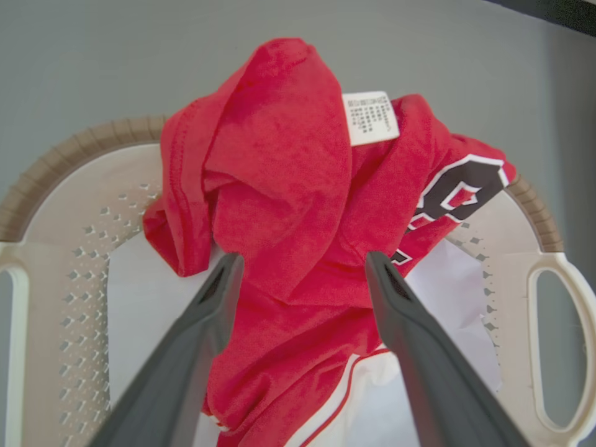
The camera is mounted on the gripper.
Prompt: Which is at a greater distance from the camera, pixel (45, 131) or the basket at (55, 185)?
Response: pixel (45, 131)

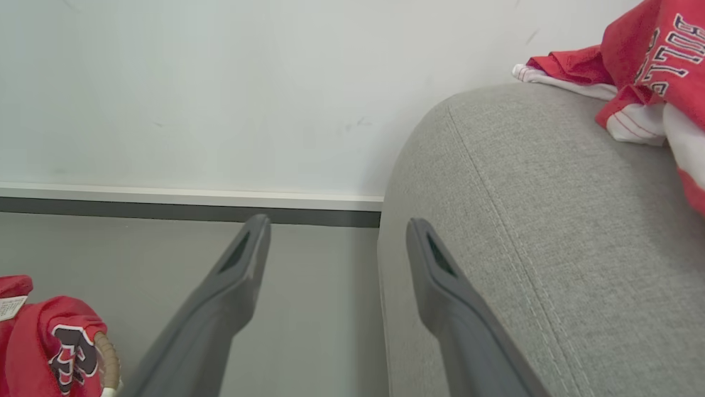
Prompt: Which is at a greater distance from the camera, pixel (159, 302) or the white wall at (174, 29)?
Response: pixel (159, 302)

